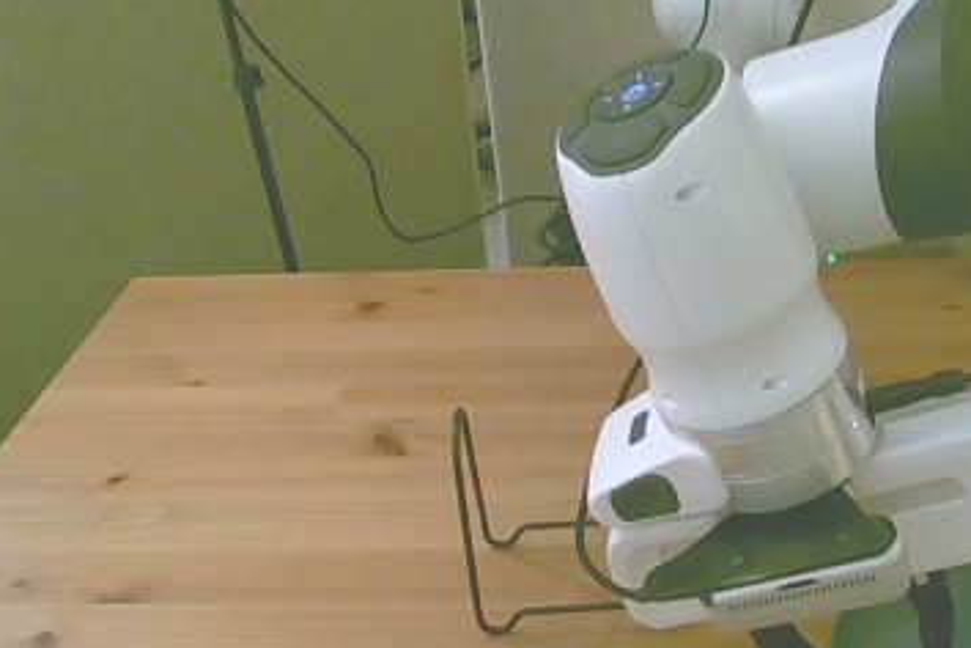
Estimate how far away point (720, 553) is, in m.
0.500
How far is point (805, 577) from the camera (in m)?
0.501
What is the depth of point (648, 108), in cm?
38.8
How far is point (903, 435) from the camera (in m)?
0.458
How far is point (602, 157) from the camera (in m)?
0.387
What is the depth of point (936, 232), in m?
0.455
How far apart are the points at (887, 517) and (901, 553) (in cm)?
2.2
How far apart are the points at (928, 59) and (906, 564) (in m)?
0.221
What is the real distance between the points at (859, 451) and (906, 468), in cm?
2.5
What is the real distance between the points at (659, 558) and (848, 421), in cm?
12.1
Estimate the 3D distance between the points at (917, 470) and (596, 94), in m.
0.207
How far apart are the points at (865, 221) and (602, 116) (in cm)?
12.6
